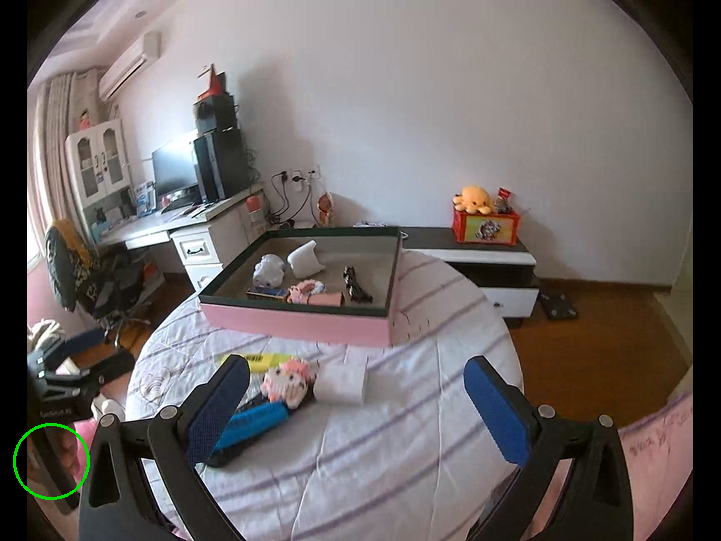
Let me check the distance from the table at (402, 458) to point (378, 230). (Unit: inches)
roughly 14.6 in
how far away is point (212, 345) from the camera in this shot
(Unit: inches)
roughly 12.6 in
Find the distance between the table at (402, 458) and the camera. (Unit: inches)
roughly 7.1 in
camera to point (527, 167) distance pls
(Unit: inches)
roughly 41.1 in
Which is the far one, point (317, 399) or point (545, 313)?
point (545, 313)
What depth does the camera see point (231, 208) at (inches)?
roughly 44.9 in
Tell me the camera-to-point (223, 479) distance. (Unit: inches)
roughly 6.4 in
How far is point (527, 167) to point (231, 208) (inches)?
roughly 61.8 in
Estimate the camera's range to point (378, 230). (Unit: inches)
roughly 18.0 in
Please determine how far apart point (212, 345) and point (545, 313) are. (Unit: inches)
roughly 63.0 in
